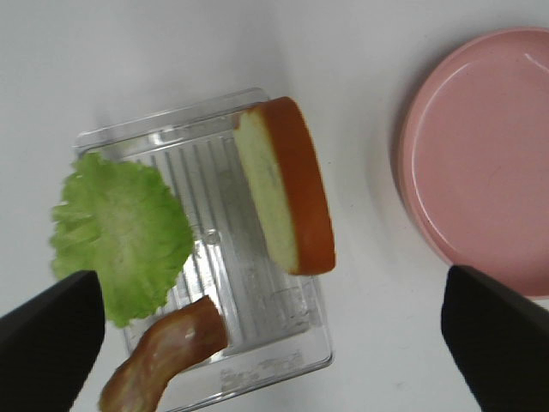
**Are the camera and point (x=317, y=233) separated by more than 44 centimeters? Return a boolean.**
False

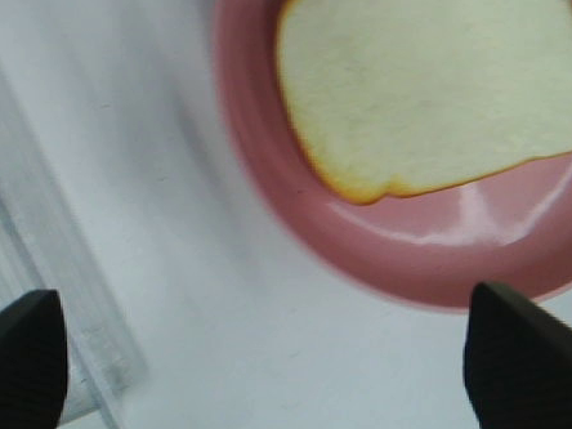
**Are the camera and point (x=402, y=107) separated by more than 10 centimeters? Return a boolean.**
True

